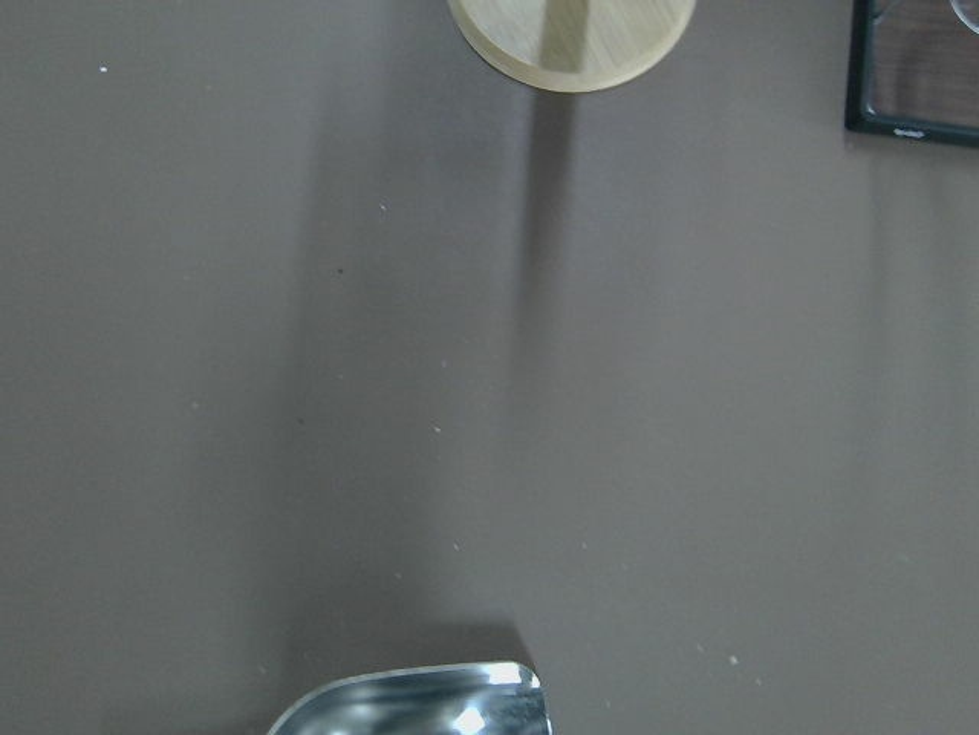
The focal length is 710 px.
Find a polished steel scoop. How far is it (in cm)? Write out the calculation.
Pixel: (467, 697)
Edge pixels: (300, 698), (543, 698)
Apparent size = 543 - 300 = 243 px
Physical size ≈ 12.4 cm
Distance = focal length · physical size / apparent size = 710 · 12.4 / 243 = 36.2 cm
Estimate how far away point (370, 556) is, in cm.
38.4
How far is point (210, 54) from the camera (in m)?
0.411
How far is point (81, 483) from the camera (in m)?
0.381
